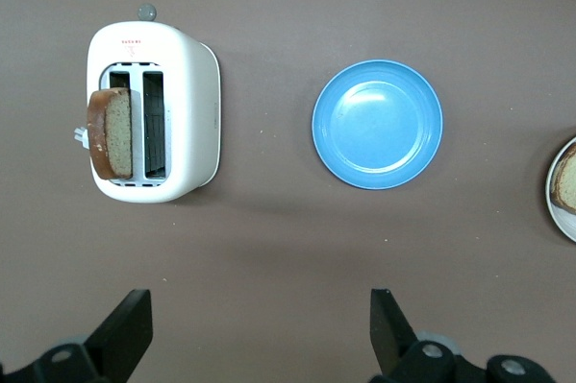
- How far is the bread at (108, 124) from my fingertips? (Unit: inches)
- roughly 12.2 inches
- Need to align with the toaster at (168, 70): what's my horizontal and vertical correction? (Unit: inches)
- 5.1 inches to the left, 5.5 inches up
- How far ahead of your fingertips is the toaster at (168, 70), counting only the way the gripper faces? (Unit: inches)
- roughly 11.3 inches
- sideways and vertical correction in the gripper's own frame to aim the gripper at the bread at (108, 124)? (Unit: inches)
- 7.1 inches to the left, 3.0 inches up
